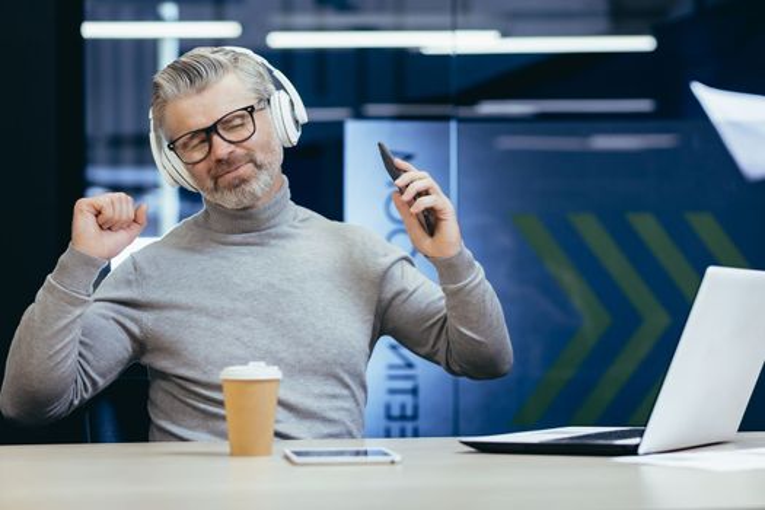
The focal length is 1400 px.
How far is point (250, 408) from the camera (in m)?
1.812
